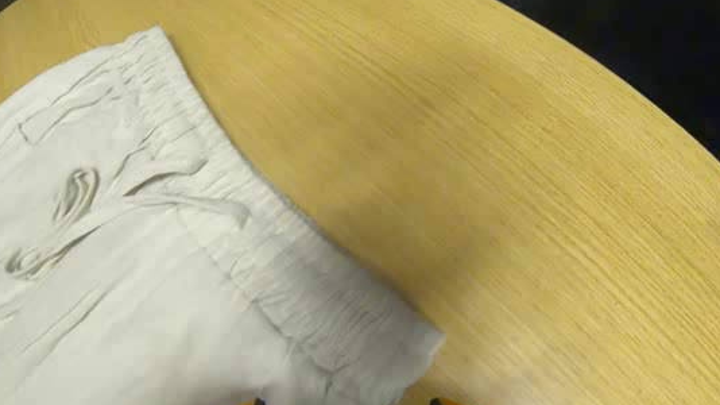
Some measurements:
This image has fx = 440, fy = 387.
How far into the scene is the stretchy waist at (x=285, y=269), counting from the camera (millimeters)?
I'd say 171 mm.
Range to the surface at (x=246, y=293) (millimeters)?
It's about 166 mm away.
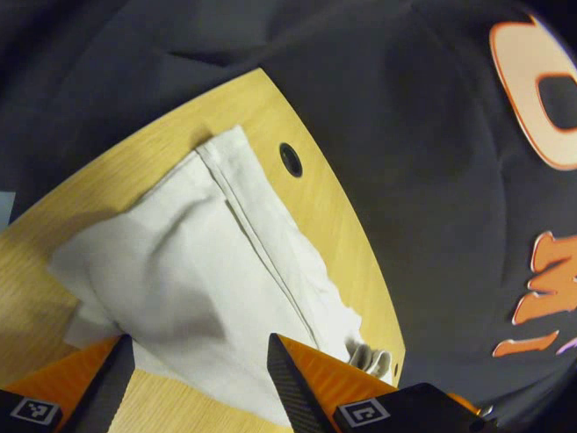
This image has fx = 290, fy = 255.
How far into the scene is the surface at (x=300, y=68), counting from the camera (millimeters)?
I'd say 411 mm.
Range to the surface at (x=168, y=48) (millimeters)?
It's about 318 mm away.
